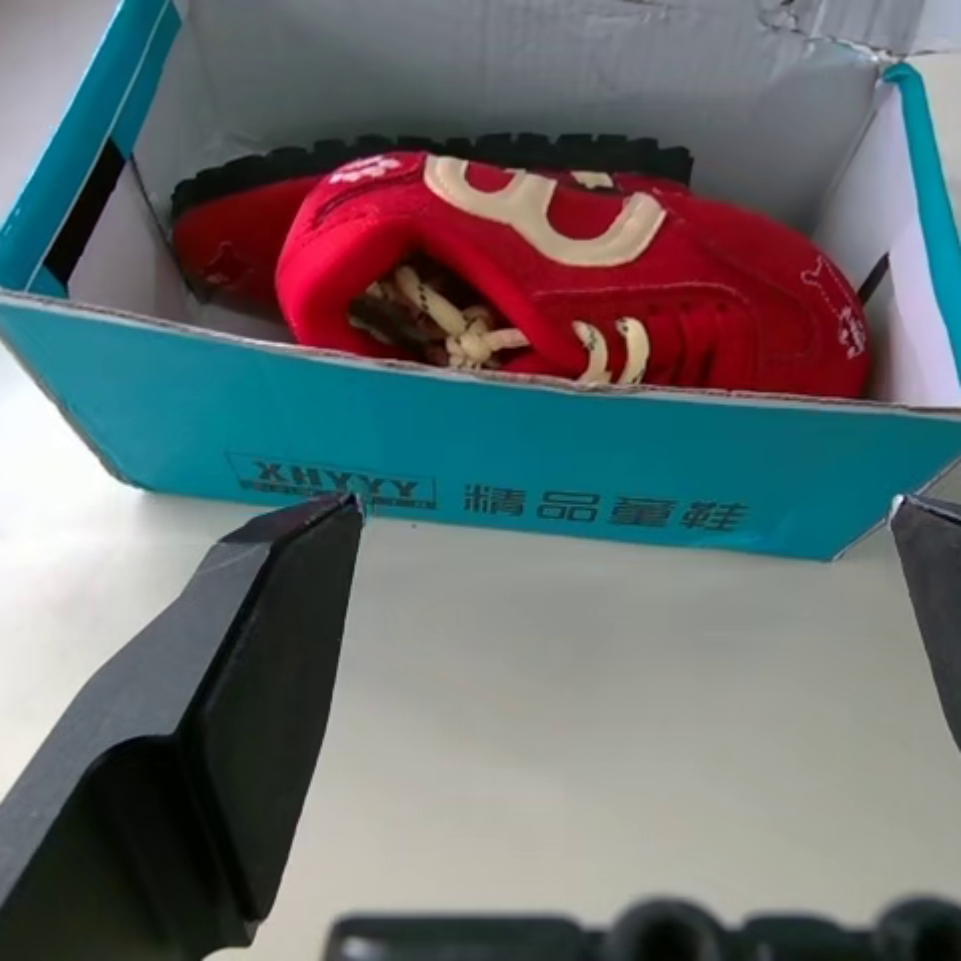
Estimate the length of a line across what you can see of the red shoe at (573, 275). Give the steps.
Real size ≈ 14.8 cm
Endpoints: (287, 242), (861, 310)
Size in the image = √((861 - 287)² + (310 - 242)²) = 578 px
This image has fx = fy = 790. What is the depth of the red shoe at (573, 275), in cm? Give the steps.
Depth = focal length · real size / size in the image = 790 · 14.8 / 578 = 20.2 cm
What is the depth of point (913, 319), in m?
0.19
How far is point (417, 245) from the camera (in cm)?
19.0
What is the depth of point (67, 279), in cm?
16.6
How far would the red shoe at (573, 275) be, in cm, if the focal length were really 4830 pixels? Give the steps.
Depth = focal length · real size / size in the image = 4830 · 14.8 / 578 = 123.7 cm
